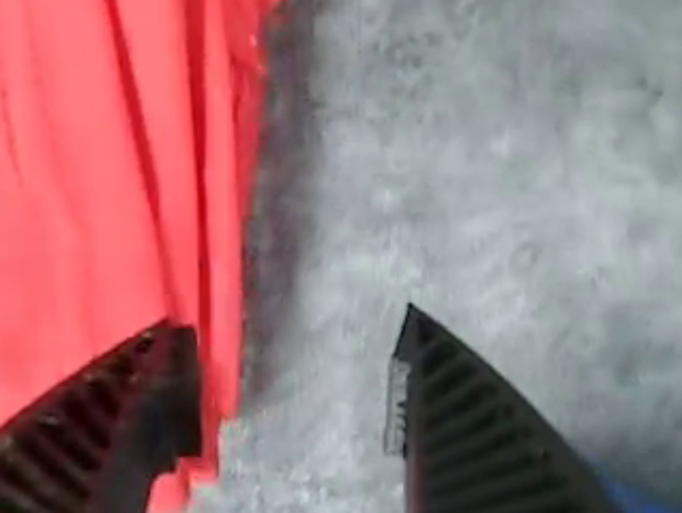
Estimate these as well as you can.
How far from the camera would you say point (423, 149) is? 16.2 centimetres.
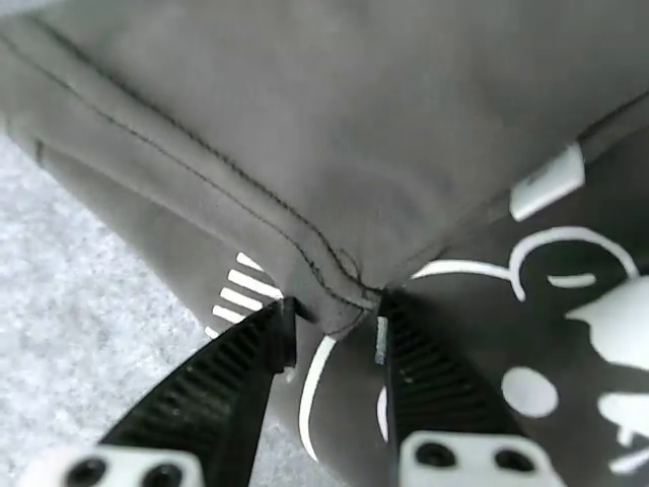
How far from the camera would you say point (584, 41) is? 11.0 centimetres.
